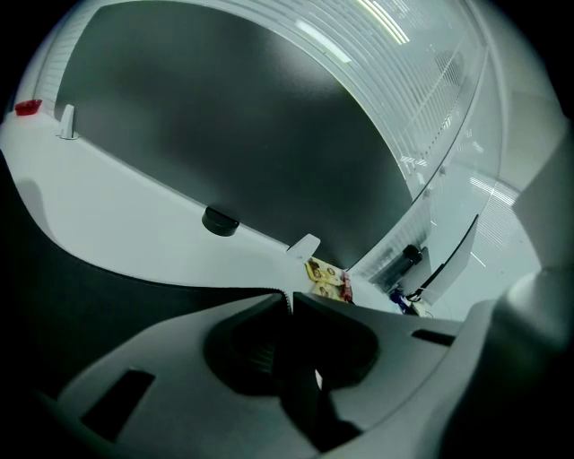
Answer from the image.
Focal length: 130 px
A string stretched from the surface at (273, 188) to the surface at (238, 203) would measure 0.054 m.
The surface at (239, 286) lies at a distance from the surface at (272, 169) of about 0.147 m.
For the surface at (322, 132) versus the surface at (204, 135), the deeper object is the surface at (322, 132).
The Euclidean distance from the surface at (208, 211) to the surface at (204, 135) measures 0.098 m.
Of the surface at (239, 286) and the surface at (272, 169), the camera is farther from the surface at (272, 169).
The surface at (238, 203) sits 0.183 m from the camera.
